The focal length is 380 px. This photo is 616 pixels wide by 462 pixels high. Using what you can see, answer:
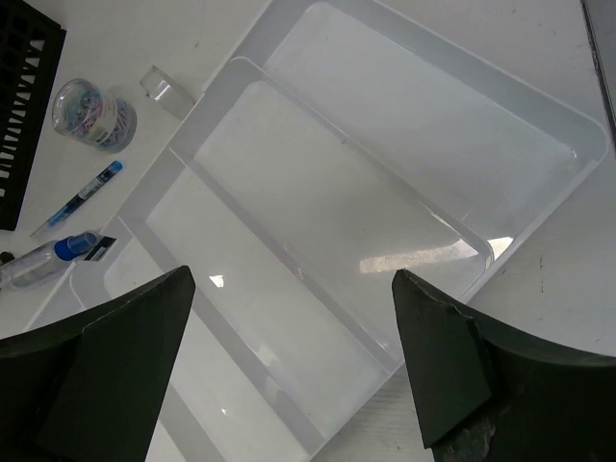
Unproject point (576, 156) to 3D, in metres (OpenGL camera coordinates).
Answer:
(0.177, 0.053, -0.246)

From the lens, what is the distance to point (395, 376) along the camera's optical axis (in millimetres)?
271

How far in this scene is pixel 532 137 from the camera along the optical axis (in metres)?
0.258

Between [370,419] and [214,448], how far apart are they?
0.445ft

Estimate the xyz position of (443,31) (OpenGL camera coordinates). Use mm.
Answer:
(107, 162, -295)

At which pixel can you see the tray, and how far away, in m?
[385, 144], 0.296 m

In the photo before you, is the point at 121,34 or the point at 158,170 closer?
the point at 158,170

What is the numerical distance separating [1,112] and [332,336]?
0.444 meters

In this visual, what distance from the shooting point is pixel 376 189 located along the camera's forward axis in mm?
293

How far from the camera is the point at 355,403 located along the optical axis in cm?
27.6

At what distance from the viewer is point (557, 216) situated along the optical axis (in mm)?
248

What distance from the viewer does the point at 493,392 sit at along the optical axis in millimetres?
72

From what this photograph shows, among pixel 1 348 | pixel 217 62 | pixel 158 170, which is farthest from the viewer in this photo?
pixel 217 62

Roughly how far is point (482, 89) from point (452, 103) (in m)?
0.022

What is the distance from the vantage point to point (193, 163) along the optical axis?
1.184ft

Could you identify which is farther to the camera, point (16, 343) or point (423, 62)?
point (423, 62)

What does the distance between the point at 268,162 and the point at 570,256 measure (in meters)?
0.238

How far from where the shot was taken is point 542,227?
0.821 ft
